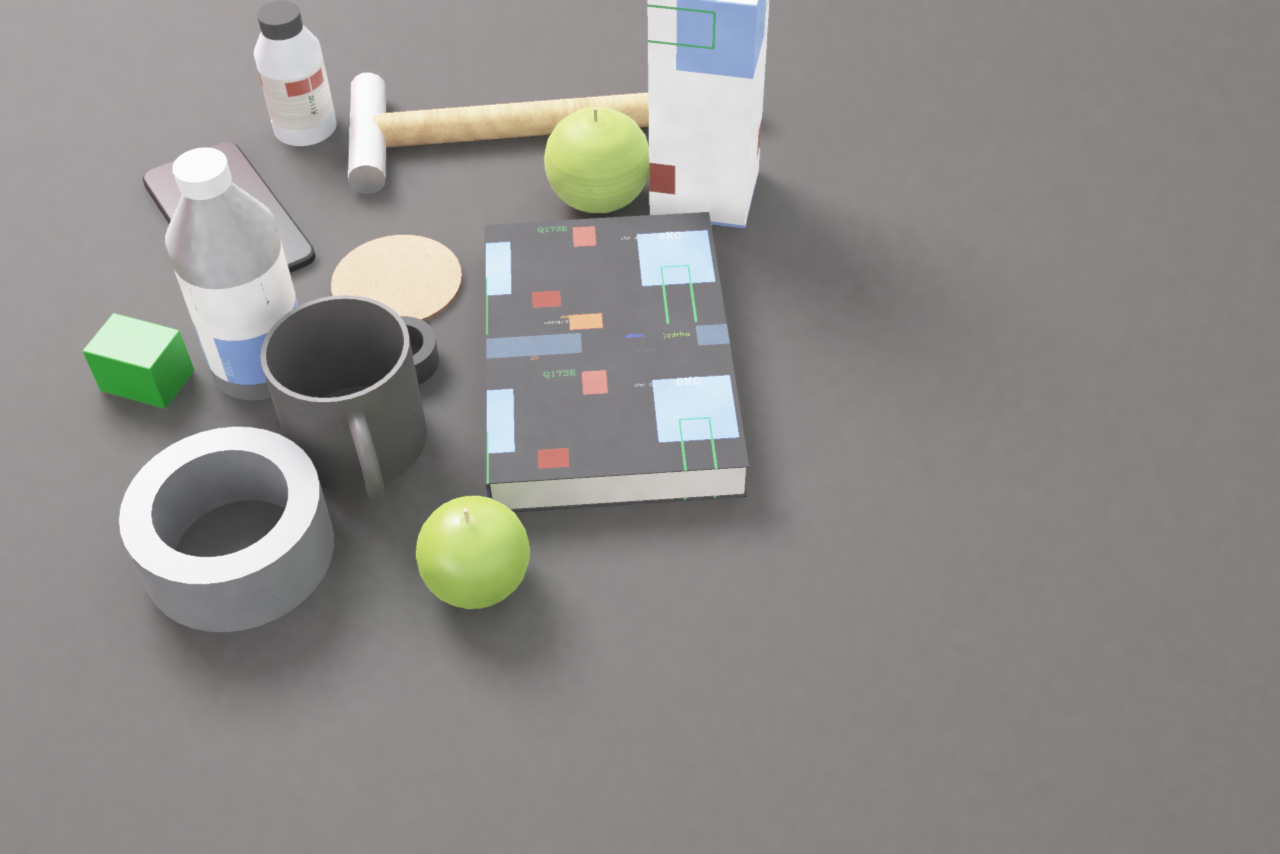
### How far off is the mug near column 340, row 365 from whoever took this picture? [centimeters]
90.1

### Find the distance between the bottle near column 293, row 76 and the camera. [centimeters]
103.7

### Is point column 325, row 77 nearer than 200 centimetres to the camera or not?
Yep.

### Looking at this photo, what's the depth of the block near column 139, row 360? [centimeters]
88.9

